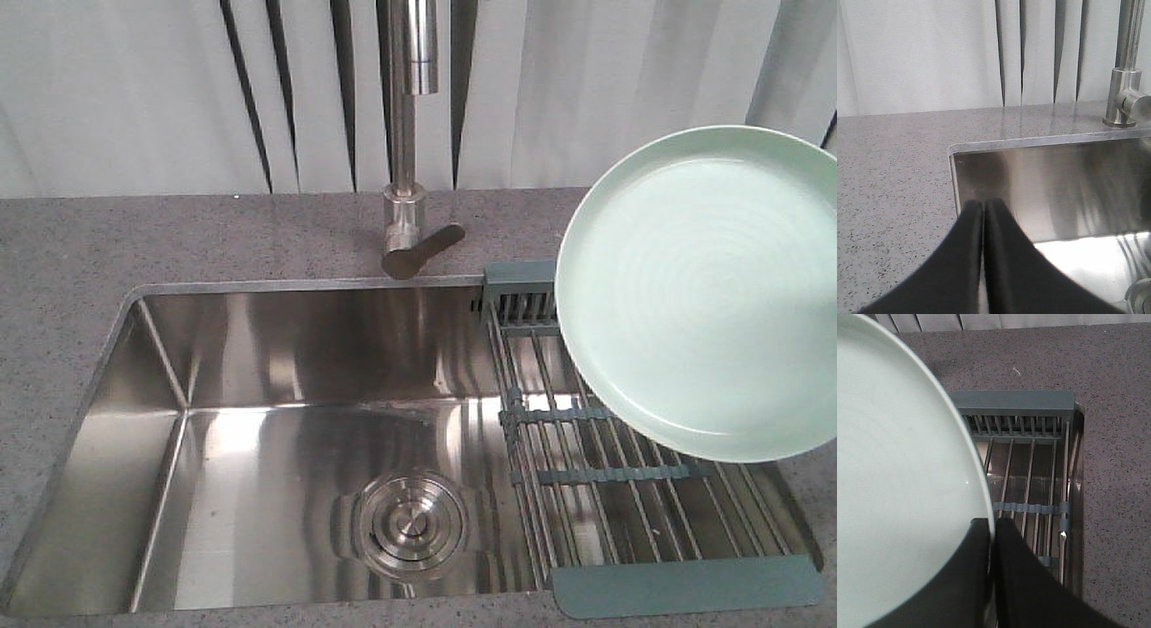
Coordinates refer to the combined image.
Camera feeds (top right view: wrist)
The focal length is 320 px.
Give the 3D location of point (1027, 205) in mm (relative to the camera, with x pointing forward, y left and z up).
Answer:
(545, -55, -80)

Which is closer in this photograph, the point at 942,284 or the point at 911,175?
the point at 942,284

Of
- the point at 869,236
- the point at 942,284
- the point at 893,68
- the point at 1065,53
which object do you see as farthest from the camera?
the point at 1065,53

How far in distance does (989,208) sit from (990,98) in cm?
55.0

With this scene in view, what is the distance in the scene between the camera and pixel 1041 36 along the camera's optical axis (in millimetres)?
606

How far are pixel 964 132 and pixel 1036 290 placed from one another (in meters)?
0.470

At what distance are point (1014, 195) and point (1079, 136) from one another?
0.140m

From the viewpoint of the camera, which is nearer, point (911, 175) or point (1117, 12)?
point (911, 175)

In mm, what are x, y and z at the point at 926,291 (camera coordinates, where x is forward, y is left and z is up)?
(64, 13, -26)

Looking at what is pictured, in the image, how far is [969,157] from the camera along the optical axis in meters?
0.494

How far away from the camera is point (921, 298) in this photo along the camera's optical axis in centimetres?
6.1

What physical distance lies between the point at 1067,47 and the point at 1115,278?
0.414 m

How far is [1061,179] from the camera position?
53.8 centimetres

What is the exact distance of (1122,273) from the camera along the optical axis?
531mm

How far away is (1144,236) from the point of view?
23.35 inches

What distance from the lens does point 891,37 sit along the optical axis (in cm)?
56.0

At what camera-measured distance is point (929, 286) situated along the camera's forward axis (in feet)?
0.218

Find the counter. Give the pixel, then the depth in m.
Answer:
(866, 170), 0.409 m
